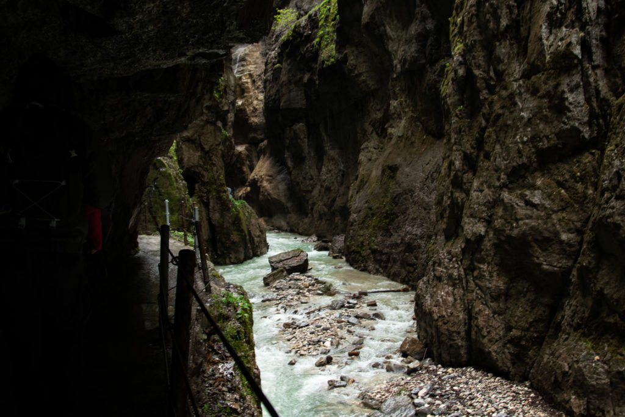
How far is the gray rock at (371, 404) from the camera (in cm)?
619.1
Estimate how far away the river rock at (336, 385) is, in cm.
697.7
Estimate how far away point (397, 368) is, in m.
7.340
